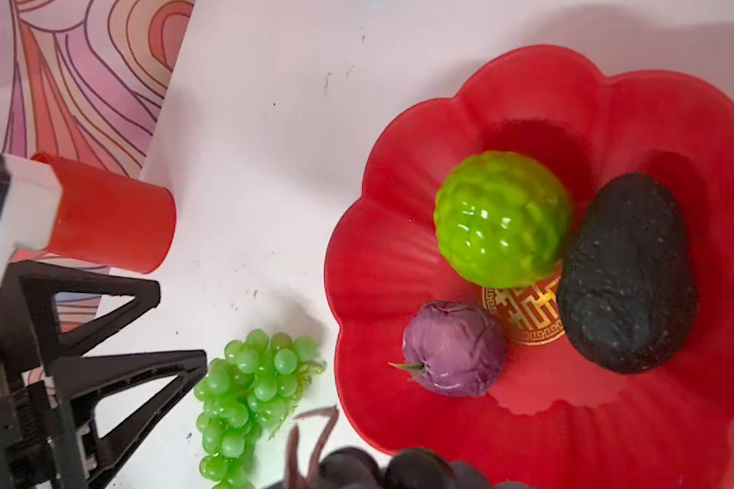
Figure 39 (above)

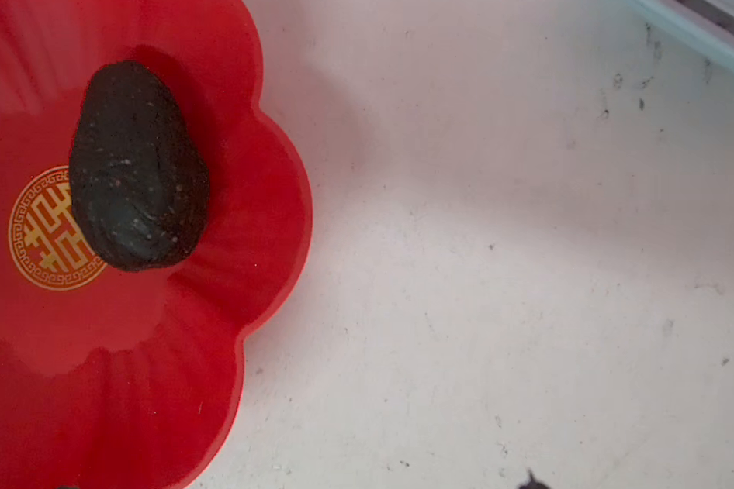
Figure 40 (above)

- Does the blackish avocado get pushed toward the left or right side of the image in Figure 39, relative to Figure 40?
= right
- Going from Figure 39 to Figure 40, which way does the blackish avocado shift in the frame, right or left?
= left
